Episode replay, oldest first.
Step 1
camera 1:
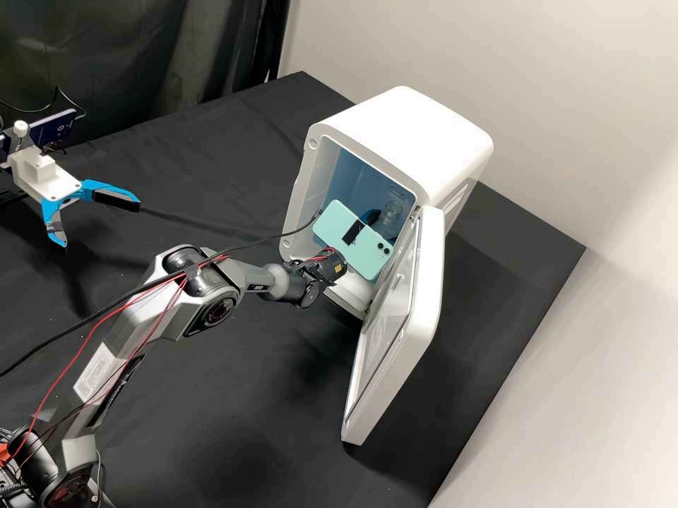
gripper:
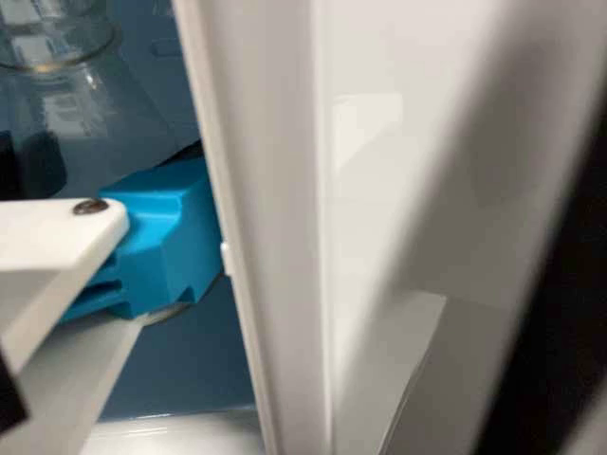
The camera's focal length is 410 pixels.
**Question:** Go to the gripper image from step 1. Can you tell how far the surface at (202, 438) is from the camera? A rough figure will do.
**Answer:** About 9 in

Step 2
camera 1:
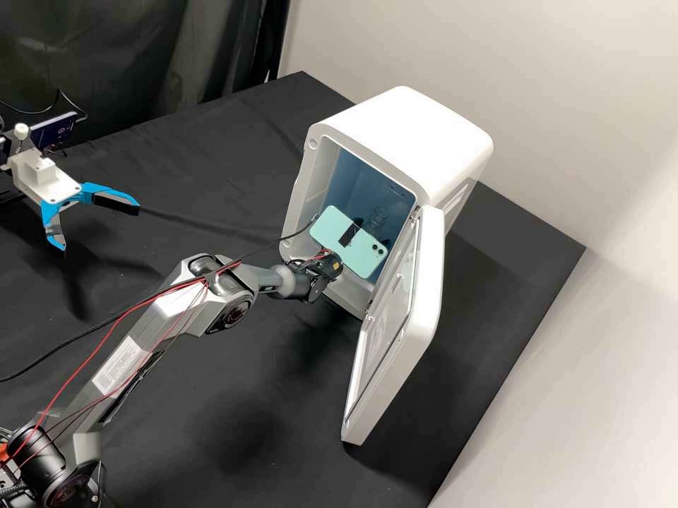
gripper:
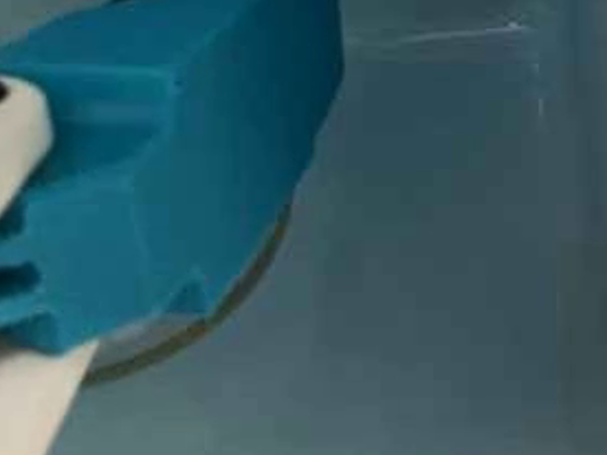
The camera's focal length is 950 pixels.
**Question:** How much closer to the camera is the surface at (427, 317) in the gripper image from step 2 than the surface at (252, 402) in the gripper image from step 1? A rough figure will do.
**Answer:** 2 in

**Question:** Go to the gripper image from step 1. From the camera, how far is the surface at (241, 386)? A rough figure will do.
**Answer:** About 9 in

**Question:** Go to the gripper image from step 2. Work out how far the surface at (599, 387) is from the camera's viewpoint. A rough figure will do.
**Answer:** About 6 in

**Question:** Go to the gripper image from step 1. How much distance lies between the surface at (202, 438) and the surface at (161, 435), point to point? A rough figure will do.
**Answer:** About 1 in

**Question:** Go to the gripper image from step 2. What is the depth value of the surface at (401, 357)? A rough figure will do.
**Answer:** About 7 in

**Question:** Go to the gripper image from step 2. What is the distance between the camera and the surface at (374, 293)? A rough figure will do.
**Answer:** About 7 in

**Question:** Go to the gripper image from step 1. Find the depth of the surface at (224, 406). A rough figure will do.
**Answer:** About 9 in

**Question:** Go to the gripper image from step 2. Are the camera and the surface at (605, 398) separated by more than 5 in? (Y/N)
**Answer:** Y

